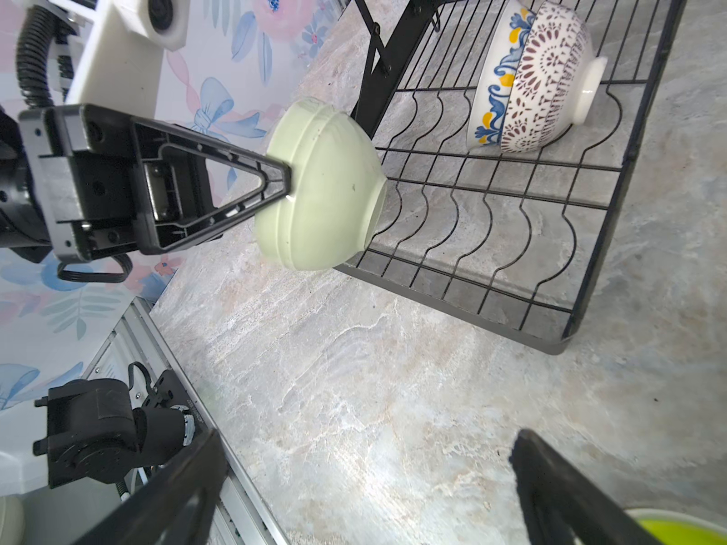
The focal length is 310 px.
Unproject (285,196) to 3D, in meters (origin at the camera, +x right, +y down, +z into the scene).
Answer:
(-0.046, -0.041, 0.182)

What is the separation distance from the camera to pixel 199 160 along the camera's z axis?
0.191 meters

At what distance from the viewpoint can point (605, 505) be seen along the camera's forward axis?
0.066 metres

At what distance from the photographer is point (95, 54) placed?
0.505 feet

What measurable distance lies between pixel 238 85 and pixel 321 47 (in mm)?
183

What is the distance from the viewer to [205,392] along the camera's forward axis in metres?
0.440

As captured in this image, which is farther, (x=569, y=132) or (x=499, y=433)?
(x=569, y=132)

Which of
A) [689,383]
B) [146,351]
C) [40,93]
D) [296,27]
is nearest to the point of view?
[40,93]

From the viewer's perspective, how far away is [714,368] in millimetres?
210

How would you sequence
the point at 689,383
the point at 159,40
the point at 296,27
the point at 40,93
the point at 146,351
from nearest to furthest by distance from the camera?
1. the point at 40,93
2. the point at 159,40
3. the point at 689,383
4. the point at 146,351
5. the point at 296,27

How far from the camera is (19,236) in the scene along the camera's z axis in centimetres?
18.9

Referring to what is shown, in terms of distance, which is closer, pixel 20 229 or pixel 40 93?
pixel 40 93

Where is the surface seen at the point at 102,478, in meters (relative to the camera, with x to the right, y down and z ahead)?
(-0.279, 0.206, 0.335)

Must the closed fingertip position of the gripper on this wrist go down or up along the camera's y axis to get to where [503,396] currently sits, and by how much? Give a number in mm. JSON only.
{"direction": "down", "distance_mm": 51}

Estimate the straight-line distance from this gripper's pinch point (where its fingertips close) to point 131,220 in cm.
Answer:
17.1

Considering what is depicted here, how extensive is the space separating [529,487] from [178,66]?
0.691m

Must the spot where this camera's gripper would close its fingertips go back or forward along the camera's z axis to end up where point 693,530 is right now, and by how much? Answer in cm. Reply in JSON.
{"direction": "forward", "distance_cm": 4.7}

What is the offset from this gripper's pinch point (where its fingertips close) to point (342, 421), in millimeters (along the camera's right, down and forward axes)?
(-26, 99, 234)

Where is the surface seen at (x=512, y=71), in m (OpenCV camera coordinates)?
(0.124, -0.155, 0.249)

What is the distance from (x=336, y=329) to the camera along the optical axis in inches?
14.64

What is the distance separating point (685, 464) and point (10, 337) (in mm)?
865

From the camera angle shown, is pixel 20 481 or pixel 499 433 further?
pixel 20 481

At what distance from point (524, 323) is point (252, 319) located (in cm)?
35.3

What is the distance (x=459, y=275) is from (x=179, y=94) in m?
0.561

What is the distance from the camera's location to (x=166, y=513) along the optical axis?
0.210 feet

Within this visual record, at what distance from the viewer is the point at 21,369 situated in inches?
21.63

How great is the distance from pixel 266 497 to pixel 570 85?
0.477 metres
